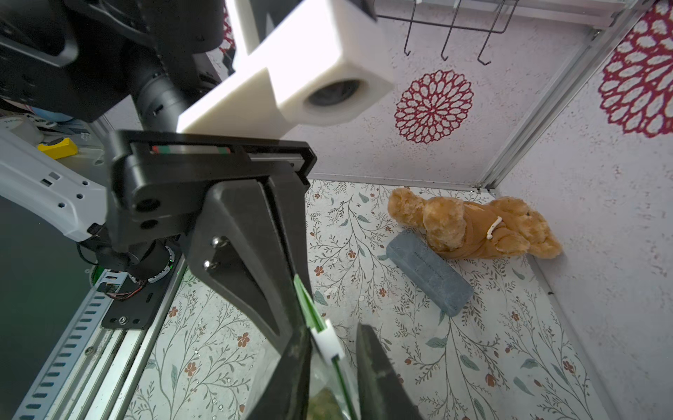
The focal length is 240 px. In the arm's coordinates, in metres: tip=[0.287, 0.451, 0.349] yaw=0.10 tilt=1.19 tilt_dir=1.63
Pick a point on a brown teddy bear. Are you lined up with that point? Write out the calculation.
Brown teddy bear: pixel (496, 229)
Spot straight below the gripper: (334, 342)
Error right in the image: about 0.315 m
Error up in the image: about 0.232 m
Image right, in the arm's axes = (cos(yaw), sin(yaw)) = (cos(0.10), sin(0.10)) = (0.995, 0.100)
Image up, in the arm's axes = (-sin(yaw), cos(yaw)) = (-0.100, 0.995)
Move = error right * image right + error up * image up = 0.315 * (0.995, 0.100) + 0.232 * (-0.100, 0.995) = (0.290, 0.262) m
New position = tip + move = (0.287, 0.451) + (0.290, 0.262) = (0.577, 0.713) m
Length of the move = sqrt(0.290^2 + 0.262^2) = 0.391 m
Lined up (within 0.02 m)? 0.391 >= 0.02, so no
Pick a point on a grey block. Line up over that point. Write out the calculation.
Grey block: pixel (431, 273)
Spot straight below the gripper: (334, 342)
Error right in the image: about 0.210 m
Error up in the image: about 0.183 m
Image right, in the arm's axes = (cos(yaw), sin(yaw)) = (cos(0.10), sin(0.10)) = (0.995, 0.100)
Image up, in the arm's axes = (-sin(yaw), cos(yaw)) = (-0.100, 0.995)
Move = error right * image right + error up * image up = 0.210 * (0.995, 0.100) + 0.183 * (-0.100, 0.995) = (0.191, 0.203) m
New position = tip + move = (0.287, 0.451) + (0.191, 0.203) = (0.478, 0.654) m
Length of the move = sqrt(0.191^2 + 0.203^2) = 0.279 m
Lined up before the move (within 0.02 m)? 0.279 >= 0.02, so no
